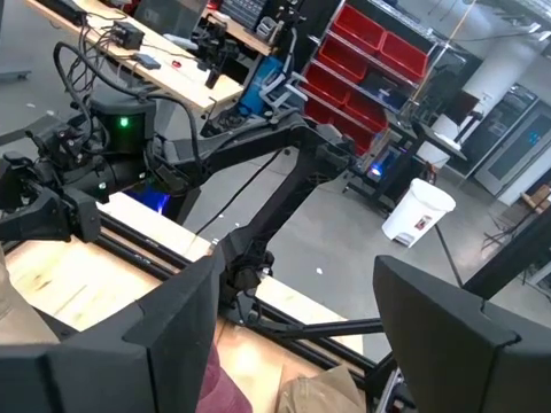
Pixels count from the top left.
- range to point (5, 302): 0.4m
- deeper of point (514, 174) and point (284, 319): point (514, 174)
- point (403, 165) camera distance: 4.2m
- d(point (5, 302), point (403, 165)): 4.2m
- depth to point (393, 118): 4.2m
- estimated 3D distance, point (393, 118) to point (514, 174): 2.5m
